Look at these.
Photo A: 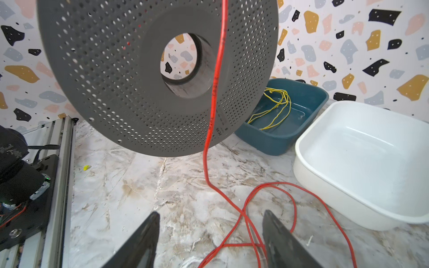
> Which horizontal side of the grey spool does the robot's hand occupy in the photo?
right
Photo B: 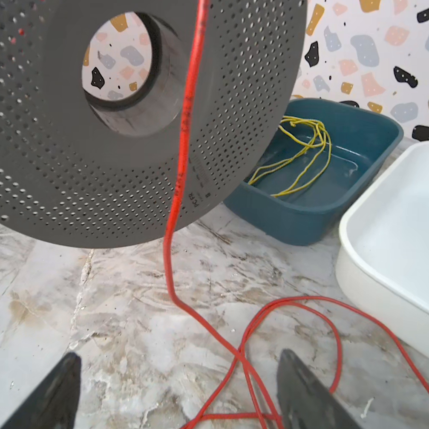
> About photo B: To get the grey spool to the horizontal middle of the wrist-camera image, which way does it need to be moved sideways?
right
